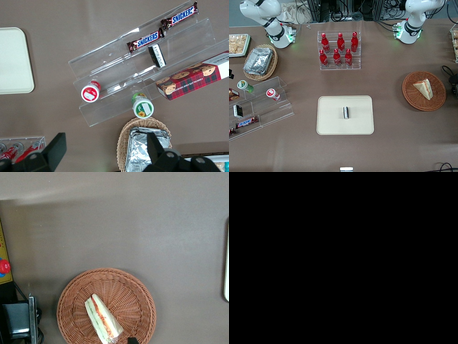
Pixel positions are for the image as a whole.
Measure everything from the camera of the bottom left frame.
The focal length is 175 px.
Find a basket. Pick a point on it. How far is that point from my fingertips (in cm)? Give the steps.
Where the fingertips would meet: pixel (87, 338), depth: about 16.3 cm
Basket: pixel (135, 294), depth: about 53.3 cm
Forward = object depth - fingertip depth = 53.3 - 16.3 = 37.0 cm
Right of the fingertips: about 12.0 cm
Down from the fingertips: about -1.6 cm
Distance = sqrt(forward^2 + right^2 + down^2) = sqrt(37.0^2 + 12.0^2 + (-1.6)^2) = 38.9 cm
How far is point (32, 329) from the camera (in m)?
0.52
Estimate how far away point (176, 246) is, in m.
0.51
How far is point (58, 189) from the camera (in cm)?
51.7
